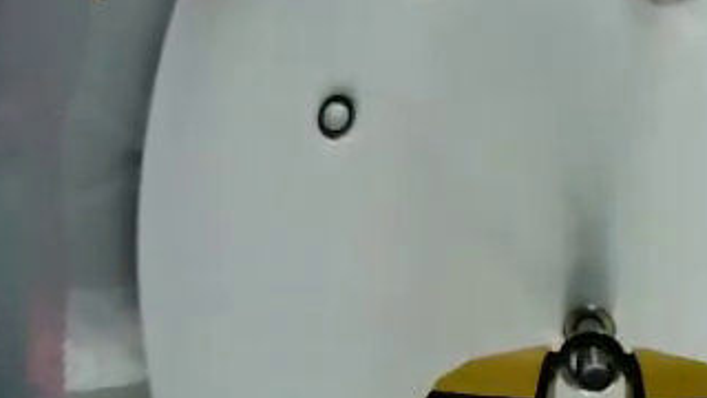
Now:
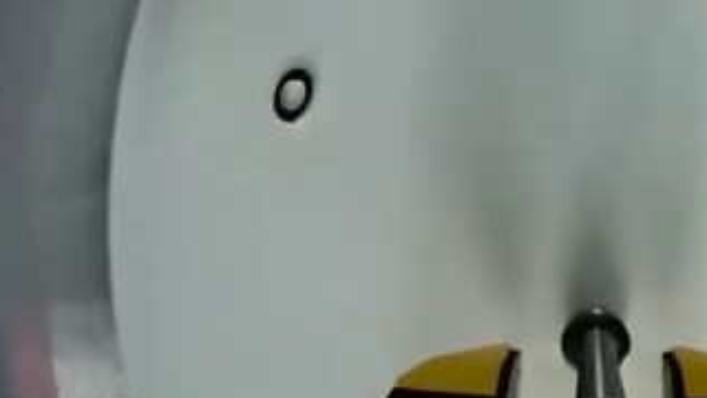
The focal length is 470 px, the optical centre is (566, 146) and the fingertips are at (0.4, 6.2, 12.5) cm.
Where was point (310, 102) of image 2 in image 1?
[351, 125]
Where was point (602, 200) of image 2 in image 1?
[598, 227]
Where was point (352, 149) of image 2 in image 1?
[388, 169]
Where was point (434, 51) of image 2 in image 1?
[461, 92]
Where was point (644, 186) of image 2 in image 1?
[632, 218]
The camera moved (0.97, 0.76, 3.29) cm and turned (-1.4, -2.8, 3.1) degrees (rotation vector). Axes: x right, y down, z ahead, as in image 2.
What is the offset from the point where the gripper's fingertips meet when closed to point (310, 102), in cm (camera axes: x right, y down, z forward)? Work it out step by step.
In image 1: (351, 125)
Lens distortion: too large to triangulate
Depth ≈ 14.6 cm
Right of the camera ≈ -9.0 cm
Down from the camera ≈ -1.5 cm
From the fingertips = (right, down, depth) − fingertips = (-9.0, -1.5, 14.6) − (0.4, 6.2, 12.5) = (-9.4, -7.7, 2.1) cm
Between the fingers? no
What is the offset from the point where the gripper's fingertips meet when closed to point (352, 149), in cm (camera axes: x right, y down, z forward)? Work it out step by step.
In image 1: (388, 169)
Lens distortion: large, but it has little effect on this depth
With the camera's turn undone = (388, 169) rotated by (1.4, 2.8, -3.1) degrees = (415, 166)
Shift in x = 415 − 352 = 63 px
Pixels from centre = 415 − 566 = -151 px
Depth = (focal length × move right − pixels from centre × move ahead) / shift = (470 × 0.97 − (-151) × 3.29) / 63 = (455.9 − (-496.79)) / 63 = 952.69 / 63 = 15.1 cm
Right of the camera ≈ -7.4 cm
Down from the camera ≈ 0.1 cm
From the fingertips = (right, down, depth) − fingertips = (-7.4, 0.1, 15.1) − (0.4, 6.2, 12.5) = (-7.8, -6.1, 2.6) cm
Between the fingers? no
